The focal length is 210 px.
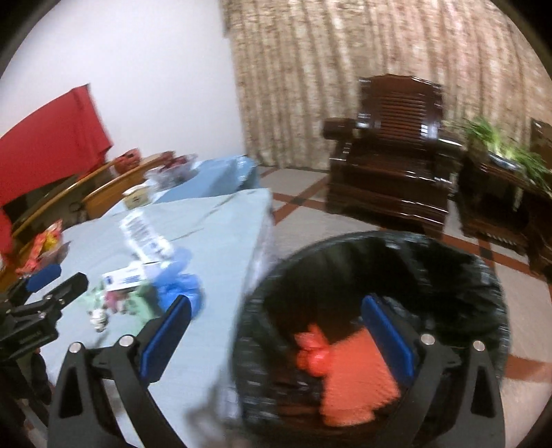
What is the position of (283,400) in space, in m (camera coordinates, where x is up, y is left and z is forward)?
(-0.157, -0.006, 0.155)

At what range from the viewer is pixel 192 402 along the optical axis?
0.161 meters

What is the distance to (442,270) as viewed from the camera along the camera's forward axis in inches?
9.54

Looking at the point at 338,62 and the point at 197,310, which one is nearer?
the point at 197,310

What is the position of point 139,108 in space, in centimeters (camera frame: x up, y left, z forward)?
(116.5, 125.8, 138.5)

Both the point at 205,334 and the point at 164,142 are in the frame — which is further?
the point at 164,142

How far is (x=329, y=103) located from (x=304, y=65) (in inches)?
19.49

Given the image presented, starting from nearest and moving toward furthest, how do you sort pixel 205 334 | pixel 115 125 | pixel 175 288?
pixel 205 334
pixel 175 288
pixel 115 125

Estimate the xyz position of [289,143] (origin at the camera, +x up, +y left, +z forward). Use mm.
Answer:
(1031, -150, 2228)

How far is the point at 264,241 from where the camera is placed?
0.408 metres

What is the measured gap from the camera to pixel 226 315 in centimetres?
24.6

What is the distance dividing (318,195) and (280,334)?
1521 millimetres

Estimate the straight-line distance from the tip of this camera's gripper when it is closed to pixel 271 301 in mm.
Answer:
139

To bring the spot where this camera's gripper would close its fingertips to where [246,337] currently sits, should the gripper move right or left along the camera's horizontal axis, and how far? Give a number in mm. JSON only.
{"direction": "left", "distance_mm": 32}

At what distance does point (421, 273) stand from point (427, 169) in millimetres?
1124

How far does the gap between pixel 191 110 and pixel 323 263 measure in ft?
7.410

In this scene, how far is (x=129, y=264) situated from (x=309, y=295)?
398 mm

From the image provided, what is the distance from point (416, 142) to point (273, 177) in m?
1.449

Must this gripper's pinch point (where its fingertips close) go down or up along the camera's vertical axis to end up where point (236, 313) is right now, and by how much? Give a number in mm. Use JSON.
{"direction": "down", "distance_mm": 61}

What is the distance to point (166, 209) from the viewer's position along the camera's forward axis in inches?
23.97

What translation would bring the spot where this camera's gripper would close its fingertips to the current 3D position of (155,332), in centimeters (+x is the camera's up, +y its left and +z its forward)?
(-0.4, 5.1, -5.8)

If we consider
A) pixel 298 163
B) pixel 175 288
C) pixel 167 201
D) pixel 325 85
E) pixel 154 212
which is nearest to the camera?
pixel 175 288

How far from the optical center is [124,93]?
1195 millimetres

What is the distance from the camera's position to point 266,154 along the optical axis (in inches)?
97.48

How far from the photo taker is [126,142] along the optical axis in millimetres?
1409

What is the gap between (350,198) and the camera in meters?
1.248
